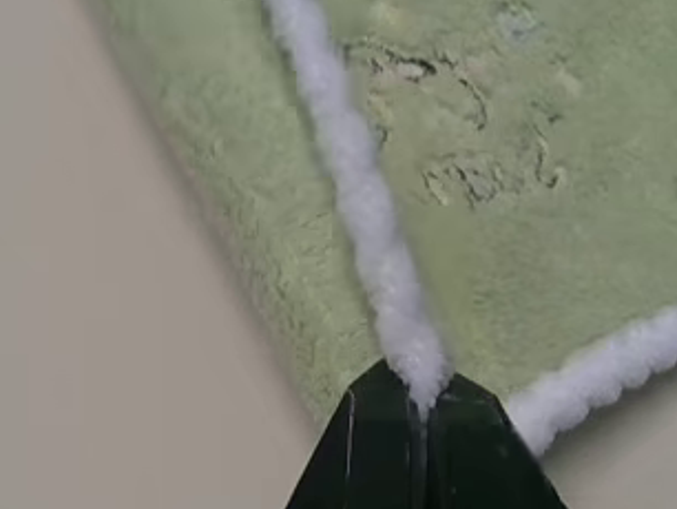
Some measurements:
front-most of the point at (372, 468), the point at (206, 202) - The point at (372, 468)
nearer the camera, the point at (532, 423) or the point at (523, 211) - The point at (532, 423)
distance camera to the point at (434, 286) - 15.7 centimeters
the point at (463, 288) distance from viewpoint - 15.7 centimeters
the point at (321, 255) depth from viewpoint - 15.0 centimeters
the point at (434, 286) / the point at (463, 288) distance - 0.5 centimeters
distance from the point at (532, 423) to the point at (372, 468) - 5.3 centimeters
